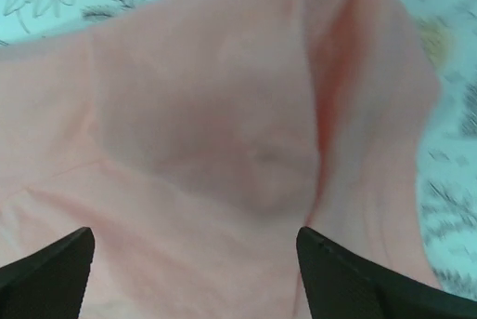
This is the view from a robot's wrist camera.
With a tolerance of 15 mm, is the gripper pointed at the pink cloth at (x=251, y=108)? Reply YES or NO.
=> NO
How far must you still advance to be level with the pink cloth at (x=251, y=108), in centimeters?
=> 6.8 cm
